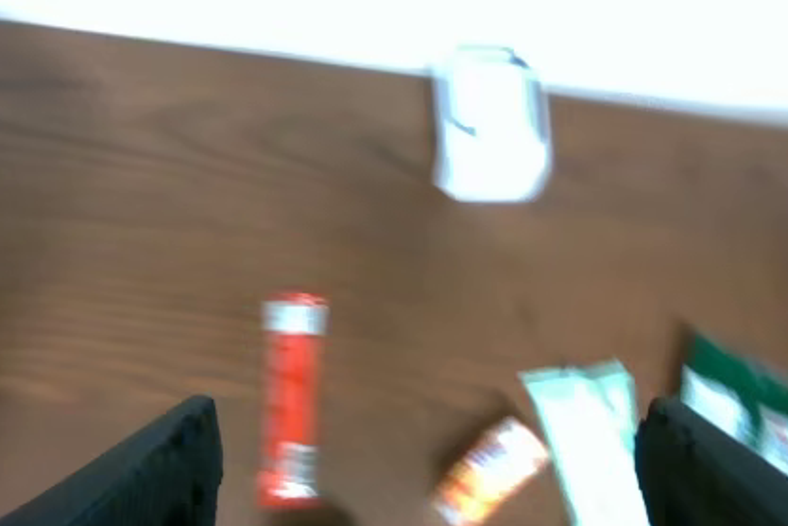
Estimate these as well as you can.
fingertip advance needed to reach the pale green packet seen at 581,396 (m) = 0.299
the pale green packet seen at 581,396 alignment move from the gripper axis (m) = right 0.120, down 0.272
